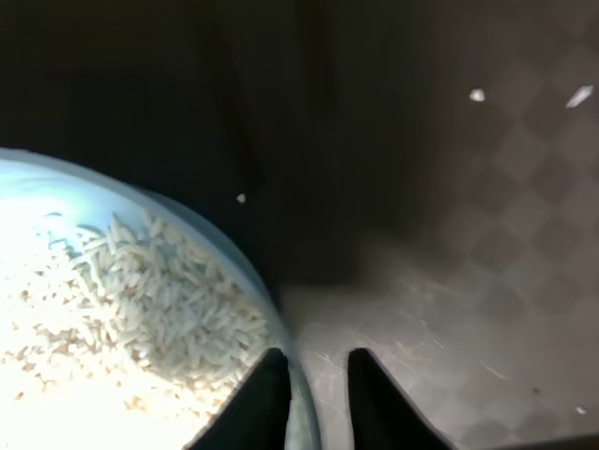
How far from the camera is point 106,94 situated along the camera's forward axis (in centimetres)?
10.9

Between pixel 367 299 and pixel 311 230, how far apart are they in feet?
0.087

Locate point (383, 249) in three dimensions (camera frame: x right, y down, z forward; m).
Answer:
(0.024, 0.007, 0.116)

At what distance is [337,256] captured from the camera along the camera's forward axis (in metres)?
0.117

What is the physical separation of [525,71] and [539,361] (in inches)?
3.38

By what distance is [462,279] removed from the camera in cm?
11.7

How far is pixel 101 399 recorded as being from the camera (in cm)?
11.7

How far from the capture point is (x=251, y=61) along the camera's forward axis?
10.7 centimetres

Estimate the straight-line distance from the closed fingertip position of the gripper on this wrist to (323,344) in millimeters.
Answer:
28

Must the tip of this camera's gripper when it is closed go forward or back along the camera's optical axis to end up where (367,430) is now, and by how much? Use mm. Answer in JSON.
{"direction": "back", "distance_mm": 27}

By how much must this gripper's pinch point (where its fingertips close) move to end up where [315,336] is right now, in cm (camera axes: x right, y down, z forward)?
(0.2, 0.0, 2.7)

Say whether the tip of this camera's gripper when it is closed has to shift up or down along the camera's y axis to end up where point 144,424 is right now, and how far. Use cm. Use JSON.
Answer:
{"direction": "down", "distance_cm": 2.3}

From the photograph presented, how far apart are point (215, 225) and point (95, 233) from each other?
0.106 ft

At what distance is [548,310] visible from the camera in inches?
4.65

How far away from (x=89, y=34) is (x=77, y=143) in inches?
1.11

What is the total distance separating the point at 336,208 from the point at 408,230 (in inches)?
0.85

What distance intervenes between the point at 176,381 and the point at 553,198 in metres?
0.118

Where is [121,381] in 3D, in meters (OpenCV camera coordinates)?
(-0.050, 0.044, 0.115)

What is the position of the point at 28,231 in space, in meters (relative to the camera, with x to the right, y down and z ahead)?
(-0.074, 0.002, 0.113)

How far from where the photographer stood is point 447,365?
123 mm

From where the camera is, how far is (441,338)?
121 mm

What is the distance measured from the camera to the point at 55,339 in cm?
11.5
